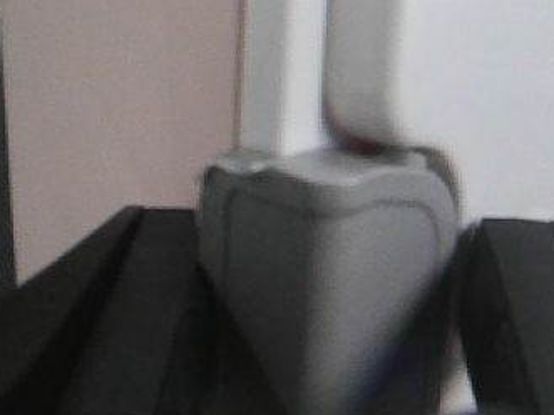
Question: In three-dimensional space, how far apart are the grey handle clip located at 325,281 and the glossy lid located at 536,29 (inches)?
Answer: 1.9

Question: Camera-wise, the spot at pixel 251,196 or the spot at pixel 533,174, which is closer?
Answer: spot at pixel 251,196

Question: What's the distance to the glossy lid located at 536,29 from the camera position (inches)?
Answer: 4.4

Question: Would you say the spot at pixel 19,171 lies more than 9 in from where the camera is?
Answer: no

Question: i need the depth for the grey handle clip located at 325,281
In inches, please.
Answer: 3.7

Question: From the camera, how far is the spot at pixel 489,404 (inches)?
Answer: 3.7

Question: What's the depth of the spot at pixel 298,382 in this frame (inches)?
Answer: 4.0

